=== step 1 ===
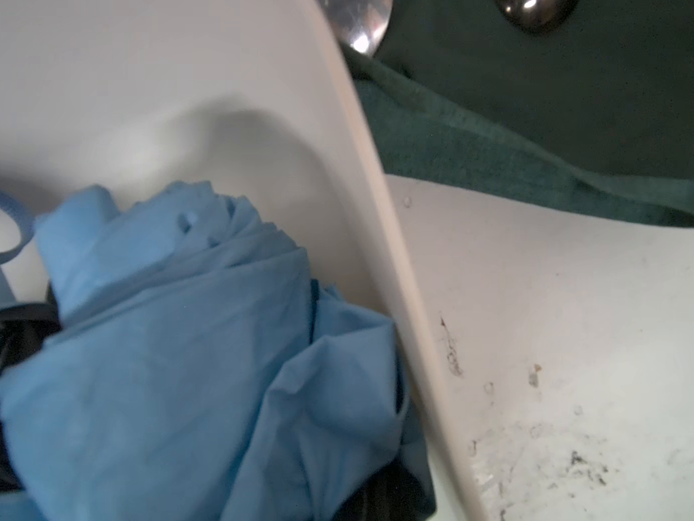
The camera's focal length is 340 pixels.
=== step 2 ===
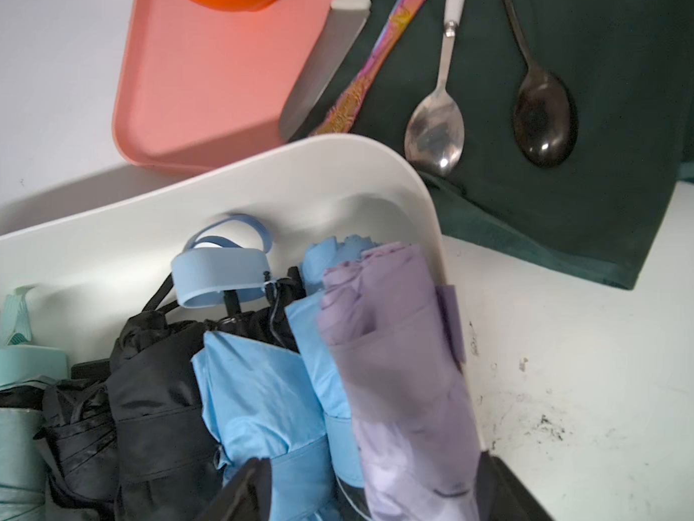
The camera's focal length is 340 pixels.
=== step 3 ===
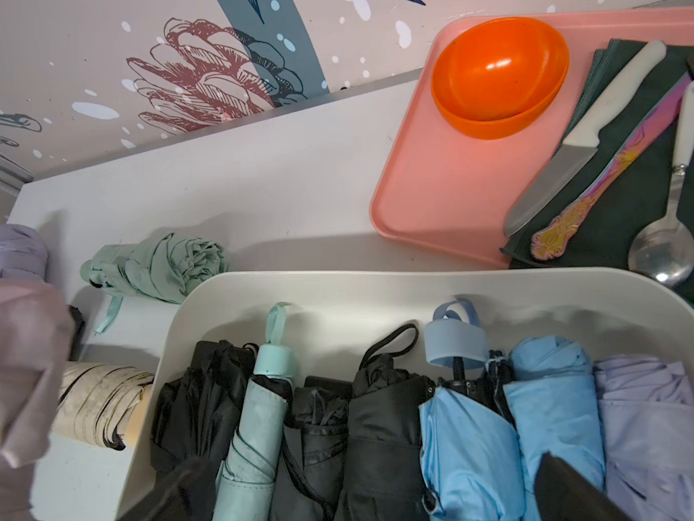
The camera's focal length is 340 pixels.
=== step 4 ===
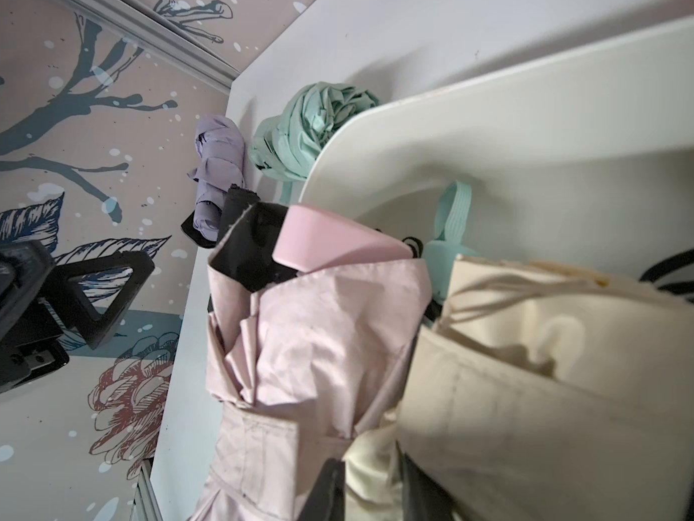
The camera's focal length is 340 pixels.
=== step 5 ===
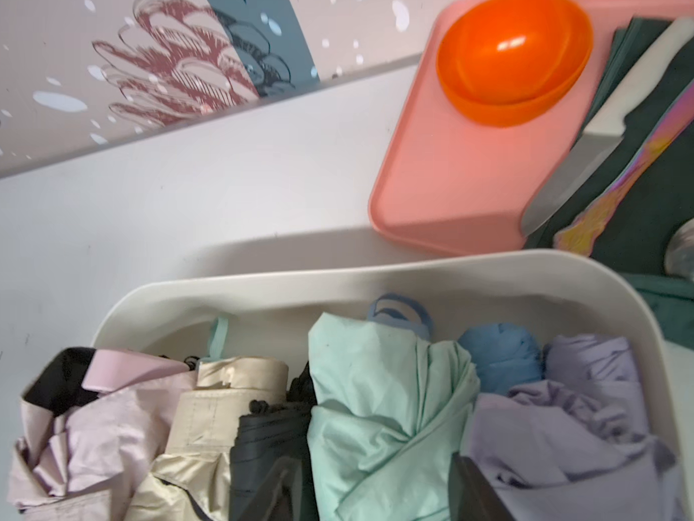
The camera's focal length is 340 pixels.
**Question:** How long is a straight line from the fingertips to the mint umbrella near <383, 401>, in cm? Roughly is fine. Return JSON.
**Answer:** {"result_cm": 6}

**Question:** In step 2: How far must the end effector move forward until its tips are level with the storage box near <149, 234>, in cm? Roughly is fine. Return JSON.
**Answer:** {"result_cm": 14}

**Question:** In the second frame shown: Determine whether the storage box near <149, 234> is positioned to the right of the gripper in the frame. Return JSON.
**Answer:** {"result": false}

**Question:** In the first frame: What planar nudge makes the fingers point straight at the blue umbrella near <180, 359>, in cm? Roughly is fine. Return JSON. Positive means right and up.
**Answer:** {"right_cm": -4, "up_cm": 5}

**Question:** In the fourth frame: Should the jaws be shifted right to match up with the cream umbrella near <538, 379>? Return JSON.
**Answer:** {"result": true}

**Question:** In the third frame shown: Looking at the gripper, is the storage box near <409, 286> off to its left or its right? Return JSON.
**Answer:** {"result": "right"}

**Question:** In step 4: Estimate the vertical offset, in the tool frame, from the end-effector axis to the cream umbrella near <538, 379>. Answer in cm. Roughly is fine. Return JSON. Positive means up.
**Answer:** {"up_cm": 4}

